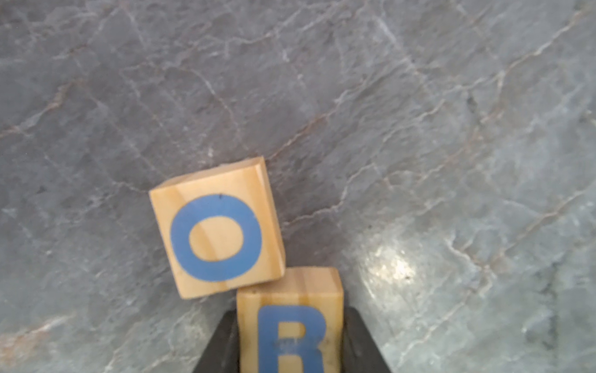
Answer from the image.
The real-world distance between the spot at pixel (x=499, y=345) and the spot at pixel (x=280, y=350) is approximately 0.075 m.
The 3D distance between the spot at pixel (x=444, y=329) and the spot at pixel (x=204, y=331) comes to 0.079 m.
As far as I can tell, the spot at pixel (x=444, y=329) is 0.104 m from the camera.
Measured from the camera, the spot at pixel (x=193, y=311) is 0.099 m away.
In this image, the depth of the spot at pixel (x=430, y=256) is roughly 0.098 m.
distance from the spot at pixel (x=193, y=311) to the spot at pixel (x=124, y=84) is roughly 0.070 m
Relative to the camera, the spot at pixel (x=204, y=331) sits at a depth of 0.101 m.
